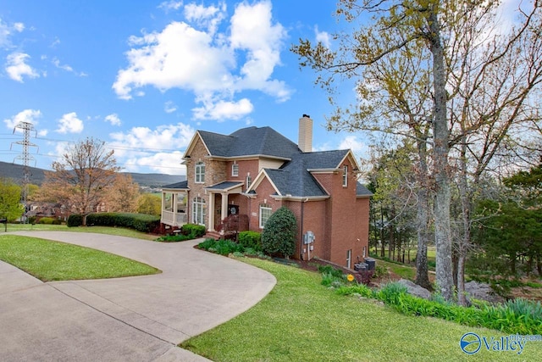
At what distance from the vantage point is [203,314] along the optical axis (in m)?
6.20

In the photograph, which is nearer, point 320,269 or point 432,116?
point 432,116

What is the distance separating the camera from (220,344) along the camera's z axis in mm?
4852

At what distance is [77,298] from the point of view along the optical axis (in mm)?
6965

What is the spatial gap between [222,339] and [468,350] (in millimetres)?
4249

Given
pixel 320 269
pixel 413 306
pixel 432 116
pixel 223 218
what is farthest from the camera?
pixel 223 218

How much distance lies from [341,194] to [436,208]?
920 cm

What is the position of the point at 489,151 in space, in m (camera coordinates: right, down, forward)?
(9.04, -1.23, 11.68)

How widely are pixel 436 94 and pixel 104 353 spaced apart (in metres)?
10.4

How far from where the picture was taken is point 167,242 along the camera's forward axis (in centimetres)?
1831

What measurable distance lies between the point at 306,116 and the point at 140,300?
1821 cm

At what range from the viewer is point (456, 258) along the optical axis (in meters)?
16.8

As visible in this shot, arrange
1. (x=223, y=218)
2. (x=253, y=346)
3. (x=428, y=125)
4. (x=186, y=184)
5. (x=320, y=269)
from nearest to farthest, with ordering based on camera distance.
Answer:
(x=253, y=346) → (x=428, y=125) → (x=320, y=269) → (x=223, y=218) → (x=186, y=184)

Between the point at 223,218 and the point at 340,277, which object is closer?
the point at 340,277

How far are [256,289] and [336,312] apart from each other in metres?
2.70

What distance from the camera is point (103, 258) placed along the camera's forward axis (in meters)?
11.8

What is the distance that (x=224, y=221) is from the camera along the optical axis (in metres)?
17.4

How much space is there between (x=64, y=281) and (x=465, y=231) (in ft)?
44.8

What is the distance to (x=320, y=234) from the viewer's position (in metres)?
17.0

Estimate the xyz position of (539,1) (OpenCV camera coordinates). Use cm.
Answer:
(820, -549, 862)

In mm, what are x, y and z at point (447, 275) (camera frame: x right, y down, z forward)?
(5709, 3039, 9109)

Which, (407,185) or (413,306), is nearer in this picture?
(413,306)

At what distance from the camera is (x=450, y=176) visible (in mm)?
8773
